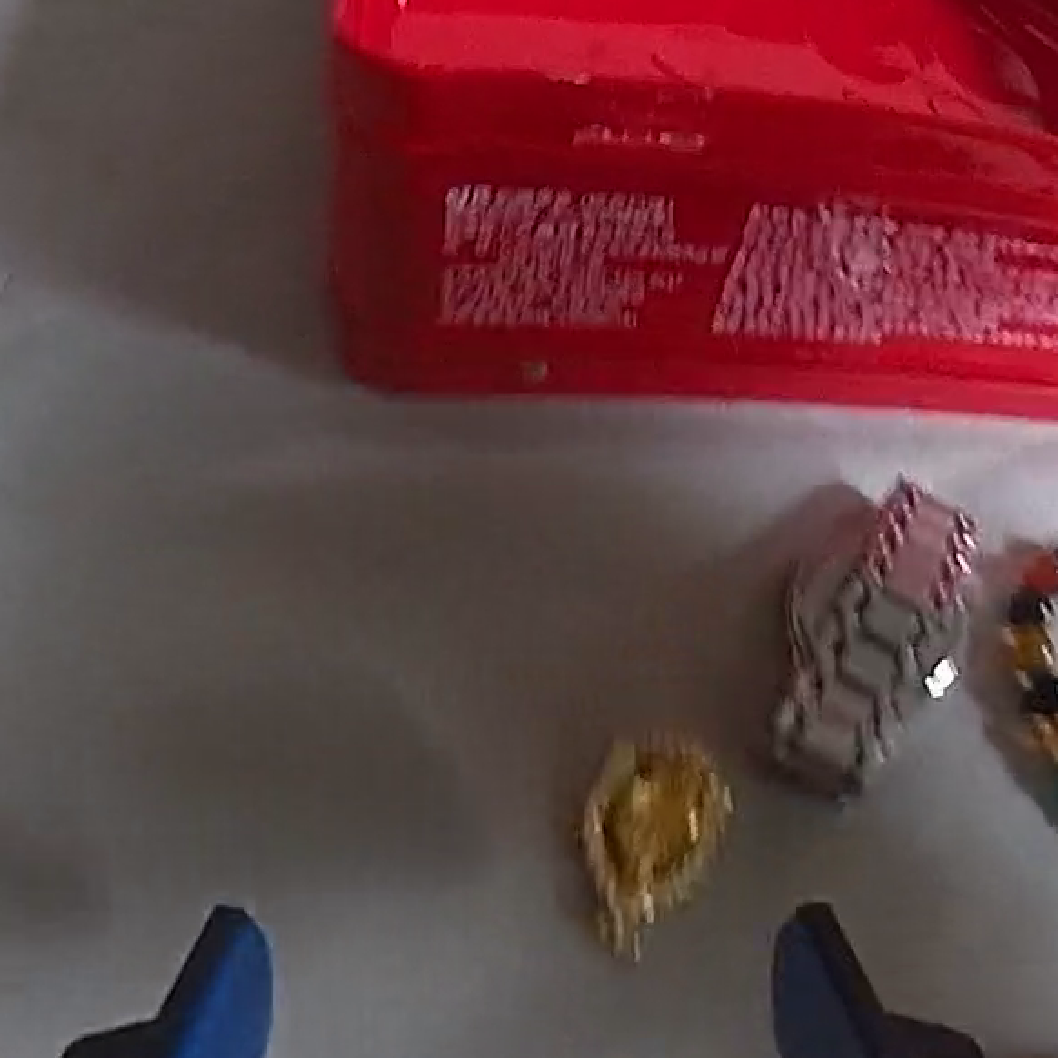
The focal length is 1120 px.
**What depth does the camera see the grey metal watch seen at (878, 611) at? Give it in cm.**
16.5 centimeters or so.

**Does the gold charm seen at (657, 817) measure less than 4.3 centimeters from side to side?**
yes

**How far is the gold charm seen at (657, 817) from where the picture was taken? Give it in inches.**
Roughly 6.1 inches from the viewpoint.

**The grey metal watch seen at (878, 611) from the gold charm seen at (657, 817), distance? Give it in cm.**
About 4.7 centimeters apart.

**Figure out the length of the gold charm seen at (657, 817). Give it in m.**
My estimate is 0.029 meters.

